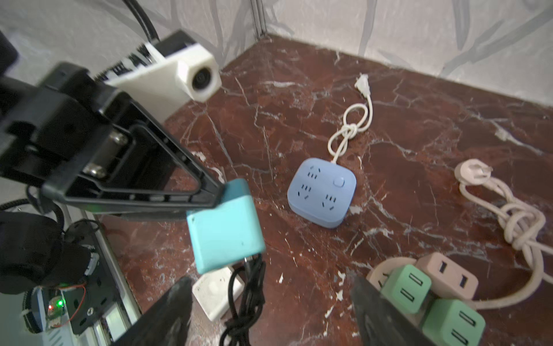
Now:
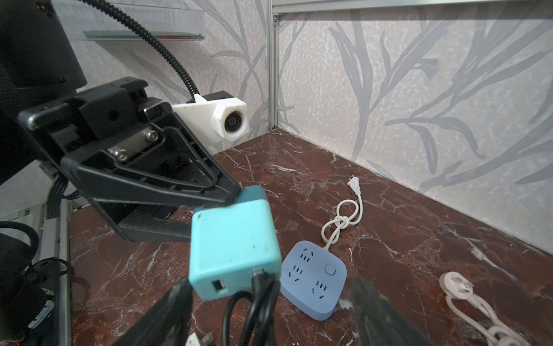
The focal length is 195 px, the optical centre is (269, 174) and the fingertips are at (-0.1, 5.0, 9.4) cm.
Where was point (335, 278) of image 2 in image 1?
[344, 188]
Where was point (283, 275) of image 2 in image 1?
[292, 195]
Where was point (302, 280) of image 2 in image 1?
[312, 196]
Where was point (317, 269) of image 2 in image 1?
[326, 184]
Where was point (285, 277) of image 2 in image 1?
[294, 197]
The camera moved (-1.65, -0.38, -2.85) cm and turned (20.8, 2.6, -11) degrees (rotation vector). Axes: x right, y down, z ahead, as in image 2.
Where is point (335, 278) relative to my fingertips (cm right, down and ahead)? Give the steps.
Match in image 1: (344, 188)
Lens distortion: small
Corrected for the turn = (344, 188) rotated by (-20.8, -2.6, 11) degrees = (330, 279)
Parallax in x = 330 − 335 = -5 px, too small to triangulate
Depth ≈ 31.6 cm
Right of the camera ≈ 10.7 cm
Down from the camera ≈ 15.7 cm
From the fingertips = (right, down, depth) − fingertips = (10.7, 15.7, 31.6) − (-0.1, 5.0, 9.4) = (10.8, 10.7, 22.2) cm
Is that point where the fingertips would close? no
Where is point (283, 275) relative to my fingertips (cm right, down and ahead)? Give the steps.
Match in image 1: (292, 195)
Lens distortion: small
Corrected for the turn = (292, 195) rotated by (-20.8, -2.6, 11) degrees = (273, 276)
Parallax in x = 273 − 283 = -10 px
Pixels from centre = 273 − 269 = 4 px
Depth = (focal length × move right − pixels from centre × move ahead) ÷ parallax = (195 × (-1.65) − 4 × (-2.85)) ÷ (-10) = (-321.75 − (-11.4)) ÷ (-10) = -310.35 ÷ (-10) = 31.0 cm
Right of the camera ≈ 2.3 cm
Down from the camera ≈ 15.0 cm
From the fingertips = (right, down, depth) − fingertips = (2.3, 15.0, 31.0) − (-0.1, 5.0, 9.4) = (2.4, 10.0, 21.6) cm
Is that point where the fingertips would close? no
